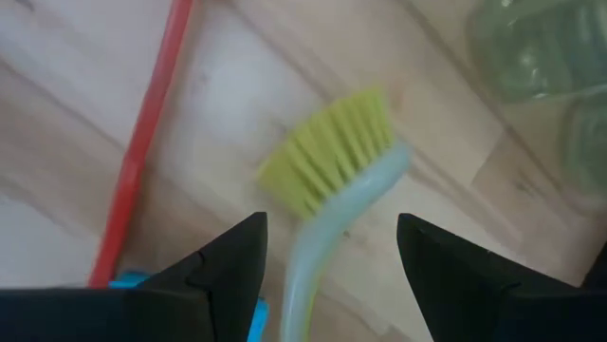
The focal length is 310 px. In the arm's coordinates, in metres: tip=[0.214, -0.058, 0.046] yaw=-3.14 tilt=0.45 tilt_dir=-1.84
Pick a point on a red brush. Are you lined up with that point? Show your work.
Red brush: at (134, 161)
Spot straight below the gripper: (315, 215)
Gap right in the picture ≈ -0.080 m
Gap up in the picture ≈ 0.023 m
Picture right, in the arm's axes = (cos(yaw), sin(yaw)) = (cos(-3.14), sin(-3.14)) = (-1.000, -0.002)
Picture up, in the arm's axes = (-sin(yaw), cos(yaw)) = (0.002, -1.000)
Move = gap right × picture right + gap up × picture up = -0.080 × (-1.000, -0.002) + 0.023 × (0.002, -1.000) = (0.080, -0.023) m
New position = tip + move = (0.214, -0.058) + (0.080, -0.023) = (0.294, -0.081) m
Length of the move = √(0.080² + (-0.023)²) = 0.083 m
Lined up (within 0.02 m)? 0.083 ≥ 0.02, so no
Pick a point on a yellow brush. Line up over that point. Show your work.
Yellow brush: at (340, 161)
Spot straight below the gripper: (315, 215)
Gap right in the picture ≈ 0.011 m
Gap up in the picture ≈ 0.026 m
Picture right, in the arm's axes = (cos(yaw), sin(yaw)) = (cos(-3.14), sin(-3.14)) = (-1.000, -0.002)
Picture up, in the arm's axes = (-sin(yaw), cos(yaw)) = (0.002, -1.000)
Move = gap right × picture right + gap up × picture up = 0.011 × (-1.000, -0.002) + 0.026 × (0.002, -1.000) = (-0.011, -0.026) m
New position = tip + move = (0.214, -0.058) + (-0.011, -0.026) = (0.203, -0.084) m
Length of the move = √((-0.011)² + (-0.026)²) = 0.028 m
Lined up before the move (within 0.02 m)? 0.028 ≥ 0.02, so no
